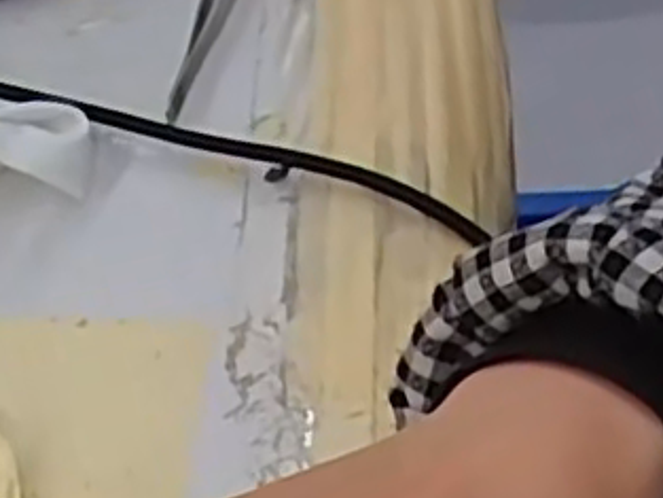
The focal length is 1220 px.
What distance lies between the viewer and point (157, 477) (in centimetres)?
31.2

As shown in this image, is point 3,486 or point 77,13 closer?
point 3,486

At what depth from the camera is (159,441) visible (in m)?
0.32

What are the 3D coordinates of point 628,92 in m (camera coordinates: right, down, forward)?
(0.181, -0.094, 0.758)

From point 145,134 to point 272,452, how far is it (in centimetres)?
13.0

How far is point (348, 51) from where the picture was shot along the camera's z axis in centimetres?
43.2

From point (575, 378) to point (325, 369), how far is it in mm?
114

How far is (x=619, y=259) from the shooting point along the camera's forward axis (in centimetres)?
23.4

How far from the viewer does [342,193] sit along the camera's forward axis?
1.254 ft

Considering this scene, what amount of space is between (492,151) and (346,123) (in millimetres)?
49

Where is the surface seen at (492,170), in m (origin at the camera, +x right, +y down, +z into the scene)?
(0.053, -0.025, 0.403)

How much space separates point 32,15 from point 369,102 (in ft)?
0.44

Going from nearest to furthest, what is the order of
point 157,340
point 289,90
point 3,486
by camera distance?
1. point 3,486
2. point 157,340
3. point 289,90

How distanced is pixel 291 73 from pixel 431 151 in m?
0.06

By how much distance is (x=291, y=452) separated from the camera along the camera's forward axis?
31.7 cm

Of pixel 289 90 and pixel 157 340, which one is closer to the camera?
pixel 157 340

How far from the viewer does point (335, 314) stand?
1.145 ft

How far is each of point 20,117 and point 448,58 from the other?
14.7cm

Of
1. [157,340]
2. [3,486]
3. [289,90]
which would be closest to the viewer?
[3,486]

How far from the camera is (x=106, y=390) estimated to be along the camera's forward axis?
0.33 meters

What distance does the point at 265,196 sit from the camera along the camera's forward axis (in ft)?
1.28

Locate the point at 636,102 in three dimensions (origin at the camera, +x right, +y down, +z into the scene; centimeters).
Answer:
(18.7, -8.8, 76.1)
